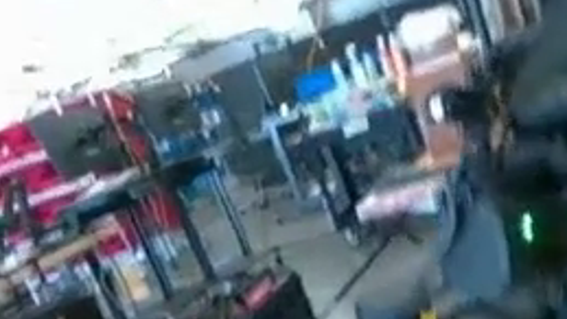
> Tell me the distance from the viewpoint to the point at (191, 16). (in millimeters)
About 4713 millimeters from the camera.
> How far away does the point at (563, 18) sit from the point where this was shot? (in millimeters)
429 millimeters, roughly.
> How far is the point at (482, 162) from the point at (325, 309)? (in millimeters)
That's roughly 3082 millimeters.
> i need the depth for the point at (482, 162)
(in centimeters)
37.4 centimeters, roughly.
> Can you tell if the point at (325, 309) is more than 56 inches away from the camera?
yes
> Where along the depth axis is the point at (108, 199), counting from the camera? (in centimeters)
The depth is 410.3 centimeters.
